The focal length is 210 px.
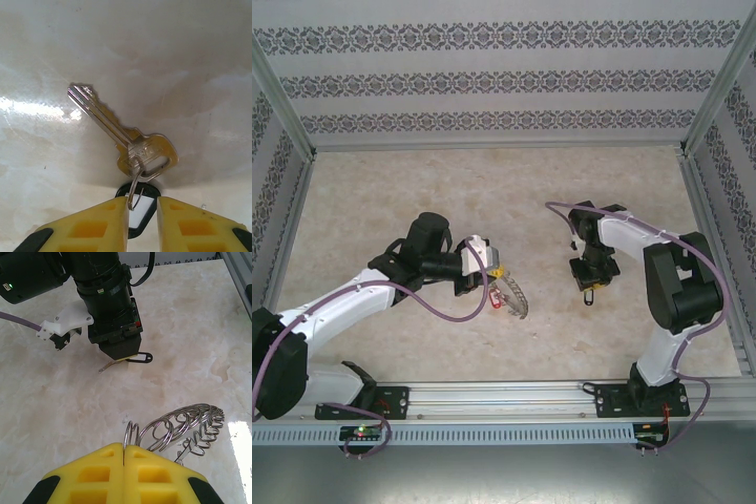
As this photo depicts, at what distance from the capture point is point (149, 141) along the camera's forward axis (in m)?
0.085

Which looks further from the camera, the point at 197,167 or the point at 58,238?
the point at 197,167

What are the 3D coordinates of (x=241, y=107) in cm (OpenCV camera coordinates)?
(4.4, -0.7, 7.6)

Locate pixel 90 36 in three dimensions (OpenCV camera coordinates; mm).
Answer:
(-11, -28, 65)

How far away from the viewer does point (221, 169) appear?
93 millimetres

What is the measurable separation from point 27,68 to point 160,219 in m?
0.071

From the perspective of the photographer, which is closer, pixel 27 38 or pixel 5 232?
pixel 27 38

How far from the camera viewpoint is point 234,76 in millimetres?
70

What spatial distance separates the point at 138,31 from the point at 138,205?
80 mm

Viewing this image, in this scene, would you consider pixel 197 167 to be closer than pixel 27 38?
No

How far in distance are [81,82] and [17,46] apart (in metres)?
0.022

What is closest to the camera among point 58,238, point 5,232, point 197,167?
point 58,238

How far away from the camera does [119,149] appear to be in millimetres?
87

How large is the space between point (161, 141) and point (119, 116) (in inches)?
0.81

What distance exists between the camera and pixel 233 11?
59mm

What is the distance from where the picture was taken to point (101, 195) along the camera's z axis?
10.4 centimetres

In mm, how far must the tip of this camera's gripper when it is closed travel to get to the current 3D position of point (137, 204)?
12

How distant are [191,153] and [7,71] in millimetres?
76

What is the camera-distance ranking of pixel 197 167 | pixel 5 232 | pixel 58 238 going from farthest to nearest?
pixel 5 232 → pixel 197 167 → pixel 58 238

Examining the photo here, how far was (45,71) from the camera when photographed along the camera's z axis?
7.2cm

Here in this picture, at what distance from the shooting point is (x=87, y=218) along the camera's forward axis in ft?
0.234

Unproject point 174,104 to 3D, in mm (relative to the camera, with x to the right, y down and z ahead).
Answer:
(18, -8, 76)

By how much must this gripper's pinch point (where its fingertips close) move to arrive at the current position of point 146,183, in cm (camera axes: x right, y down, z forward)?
(0.2, -0.9, 0.6)

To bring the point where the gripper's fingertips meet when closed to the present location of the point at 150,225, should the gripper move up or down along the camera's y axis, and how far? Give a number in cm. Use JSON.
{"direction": "down", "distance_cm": 2.1}

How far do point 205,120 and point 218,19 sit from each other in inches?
1.40

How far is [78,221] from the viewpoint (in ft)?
0.231

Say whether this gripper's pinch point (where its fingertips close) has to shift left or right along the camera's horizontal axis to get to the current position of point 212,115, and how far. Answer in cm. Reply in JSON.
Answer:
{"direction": "right", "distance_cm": 2.6}
